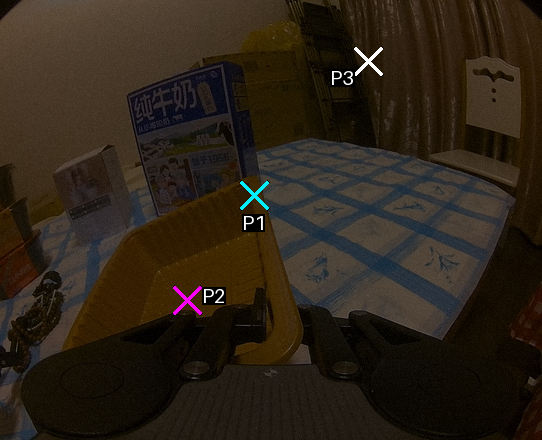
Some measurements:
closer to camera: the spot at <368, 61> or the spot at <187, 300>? The spot at <187, 300>
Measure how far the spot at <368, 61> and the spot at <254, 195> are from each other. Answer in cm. Approx. 173.5cm
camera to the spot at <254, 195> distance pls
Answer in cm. Approx. 24.0cm
